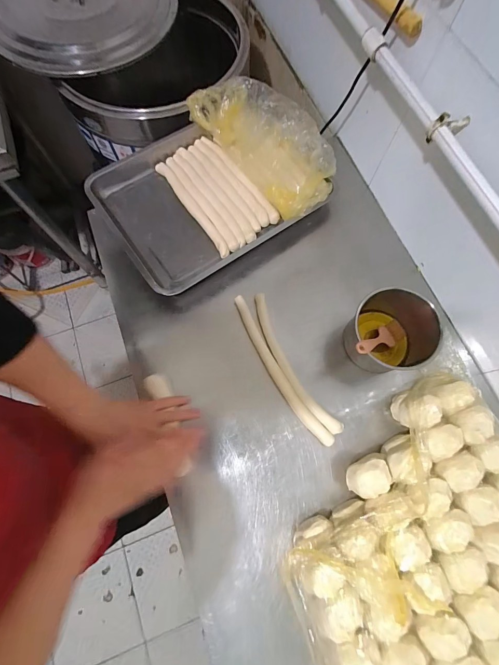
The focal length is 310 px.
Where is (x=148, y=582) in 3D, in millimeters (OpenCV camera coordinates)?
(-366, 909, 1115)

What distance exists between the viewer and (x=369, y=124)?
62.6 cm

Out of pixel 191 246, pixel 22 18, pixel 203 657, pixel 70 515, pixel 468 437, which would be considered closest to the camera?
pixel 70 515

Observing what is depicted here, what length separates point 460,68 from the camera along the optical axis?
402 millimetres

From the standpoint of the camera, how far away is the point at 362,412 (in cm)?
55.3

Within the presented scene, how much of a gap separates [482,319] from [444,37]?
1.375 ft

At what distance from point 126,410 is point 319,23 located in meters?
0.854

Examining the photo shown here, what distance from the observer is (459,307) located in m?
0.567

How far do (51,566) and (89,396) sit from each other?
0.199 meters

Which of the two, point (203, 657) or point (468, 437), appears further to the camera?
point (203, 657)

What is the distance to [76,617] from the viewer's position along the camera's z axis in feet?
3.507

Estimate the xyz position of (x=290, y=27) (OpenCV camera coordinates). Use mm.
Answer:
(103, -769, 767)

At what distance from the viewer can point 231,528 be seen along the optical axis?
1.620 feet

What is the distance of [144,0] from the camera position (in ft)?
2.678

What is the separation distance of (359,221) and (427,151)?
0.202 m

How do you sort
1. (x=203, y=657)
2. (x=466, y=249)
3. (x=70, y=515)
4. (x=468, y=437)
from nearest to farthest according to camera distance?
(x=70, y=515)
(x=468, y=437)
(x=466, y=249)
(x=203, y=657)

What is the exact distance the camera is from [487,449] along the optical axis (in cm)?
44.5

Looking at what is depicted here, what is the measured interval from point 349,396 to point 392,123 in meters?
0.514

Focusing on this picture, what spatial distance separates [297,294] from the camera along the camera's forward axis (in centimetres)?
66.7

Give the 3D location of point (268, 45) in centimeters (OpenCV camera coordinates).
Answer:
(5.6, -85.6, 90.7)

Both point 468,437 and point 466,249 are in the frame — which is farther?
point 466,249

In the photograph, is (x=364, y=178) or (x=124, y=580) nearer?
(x=364, y=178)

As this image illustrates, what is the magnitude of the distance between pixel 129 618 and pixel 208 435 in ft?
3.471
